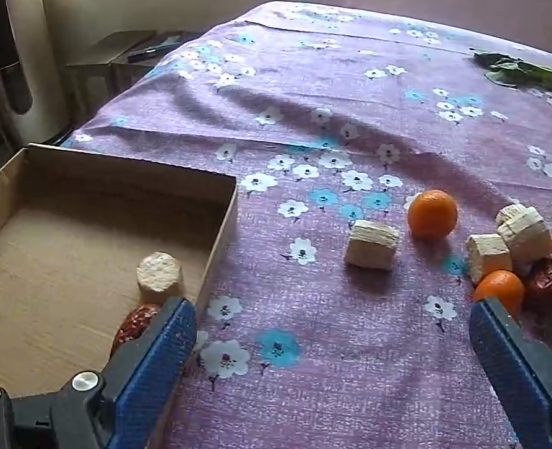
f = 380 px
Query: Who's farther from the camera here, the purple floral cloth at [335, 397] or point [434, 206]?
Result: Point [434, 206], I'd say.
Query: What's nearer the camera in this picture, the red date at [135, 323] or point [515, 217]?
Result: The red date at [135, 323].
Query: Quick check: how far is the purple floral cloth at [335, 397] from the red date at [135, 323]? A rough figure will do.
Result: 11 cm or so.
